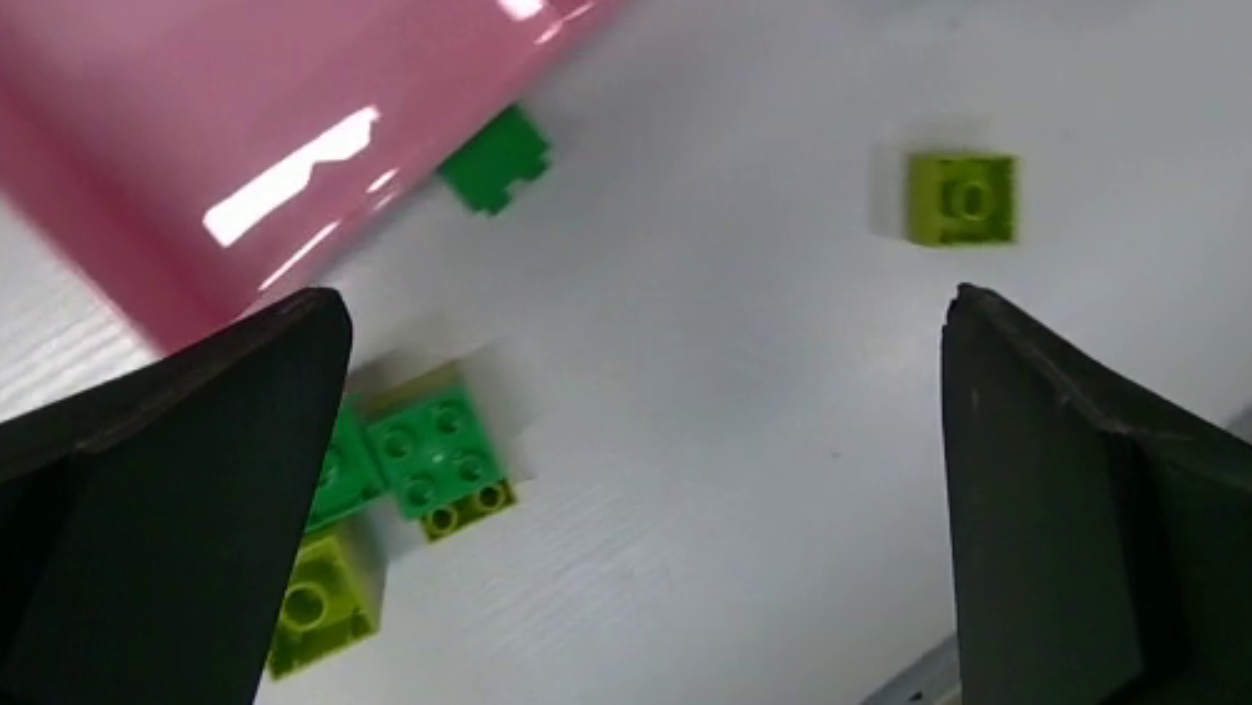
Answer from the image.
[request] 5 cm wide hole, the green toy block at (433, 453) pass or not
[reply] Yep.
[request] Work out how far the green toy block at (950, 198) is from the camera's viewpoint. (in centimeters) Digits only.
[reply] 34.0
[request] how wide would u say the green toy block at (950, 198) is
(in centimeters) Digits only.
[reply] 3.7
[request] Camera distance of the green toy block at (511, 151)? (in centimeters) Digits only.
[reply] 29.6
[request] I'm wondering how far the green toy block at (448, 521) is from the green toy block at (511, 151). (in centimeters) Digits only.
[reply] 11.8
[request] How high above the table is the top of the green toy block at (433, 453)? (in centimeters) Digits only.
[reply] 4.1
